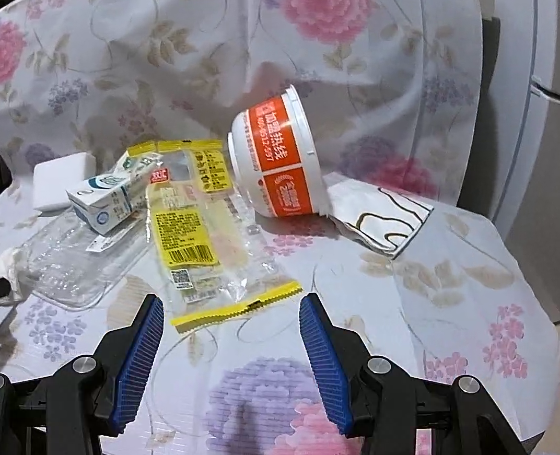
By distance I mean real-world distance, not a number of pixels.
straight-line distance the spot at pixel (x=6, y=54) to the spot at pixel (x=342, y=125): 0.534 m.
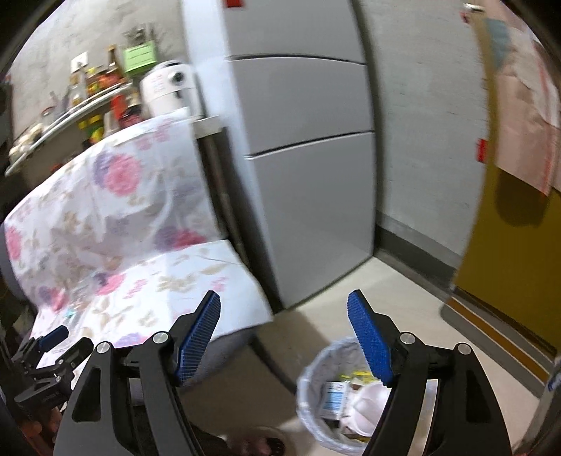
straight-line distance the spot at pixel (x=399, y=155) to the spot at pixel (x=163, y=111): 0.921 m.
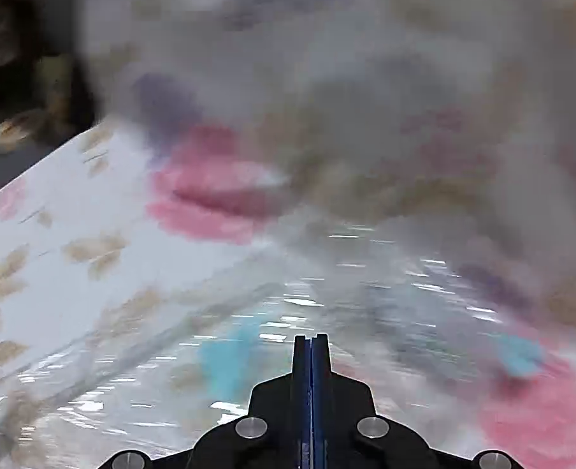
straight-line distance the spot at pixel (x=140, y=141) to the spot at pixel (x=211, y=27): 0.142 m.
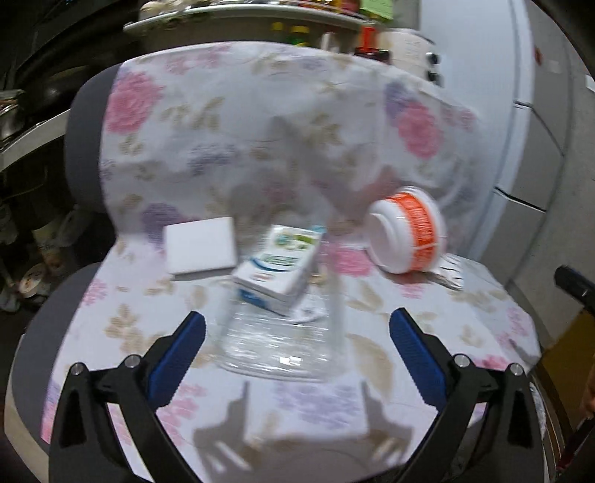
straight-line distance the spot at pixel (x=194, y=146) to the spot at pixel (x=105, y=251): 0.276 m.
